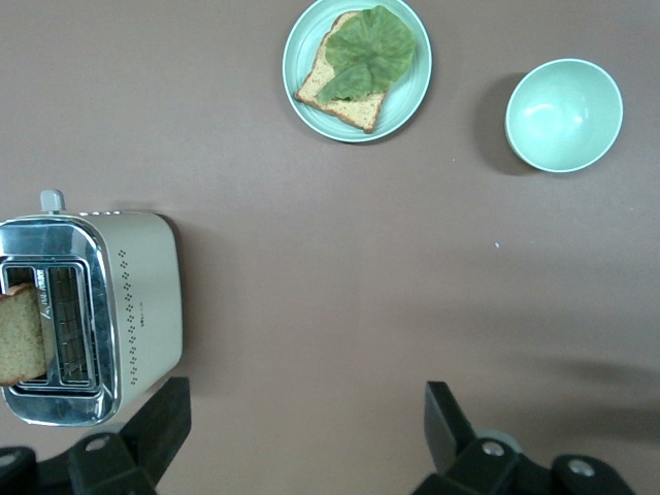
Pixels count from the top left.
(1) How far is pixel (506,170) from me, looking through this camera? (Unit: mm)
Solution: Estimated at 548 mm.
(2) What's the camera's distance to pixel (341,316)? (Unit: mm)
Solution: Roughly 597 mm.
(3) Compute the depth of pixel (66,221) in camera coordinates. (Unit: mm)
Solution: It's 444 mm away.
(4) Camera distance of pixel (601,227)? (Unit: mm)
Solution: I'd say 542 mm.
